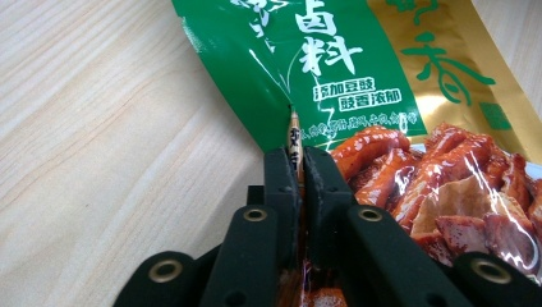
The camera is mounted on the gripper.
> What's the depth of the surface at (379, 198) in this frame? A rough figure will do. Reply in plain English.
The surface at (379, 198) sits 10 cm from the camera.
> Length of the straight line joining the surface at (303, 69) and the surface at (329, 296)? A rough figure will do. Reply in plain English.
The straight-line distance between the surface at (303, 69) and the surface at (329, 296) is 9 cm.
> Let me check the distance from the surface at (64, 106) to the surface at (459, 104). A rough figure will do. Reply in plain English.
Measured point to point, the surface at (64, 106) and the surface at (459, 104) are 18 cm apart.
